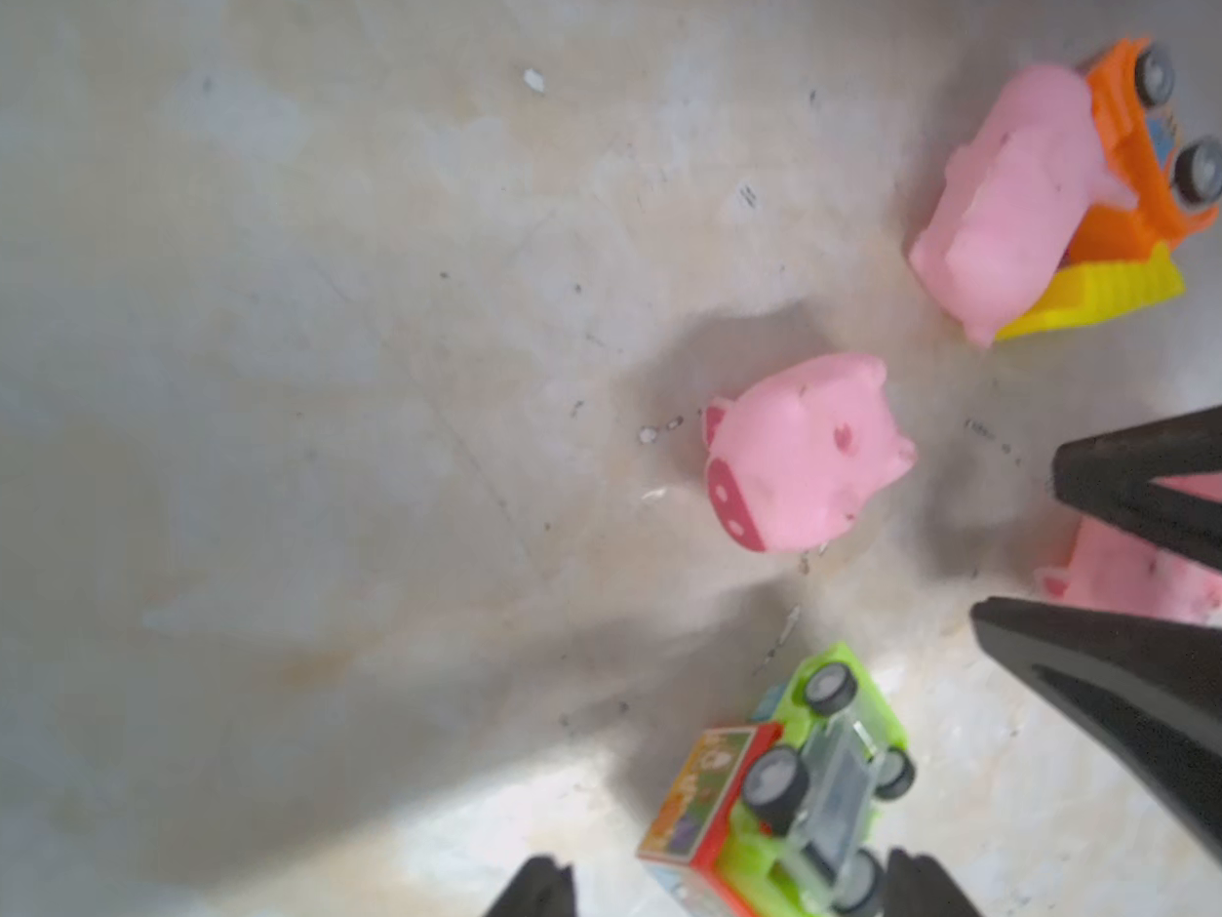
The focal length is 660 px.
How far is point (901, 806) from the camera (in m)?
0.16
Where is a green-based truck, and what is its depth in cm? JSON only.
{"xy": [787, 805], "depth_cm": 10.7}
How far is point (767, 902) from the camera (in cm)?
10.8
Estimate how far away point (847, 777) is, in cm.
11.3
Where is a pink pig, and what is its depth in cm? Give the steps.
Pixel: (807, 454)
Opposite edges: (773, 375), (840, 535)
Apparent size = sqrt((840 - 773)^2 + (535 - 375)^2) = 173 px
Actual size: about 3.0 cm
Distance from the camera = focal length * actual size / apparent size = 660 * 3.0 / 173 = 11.4 cm
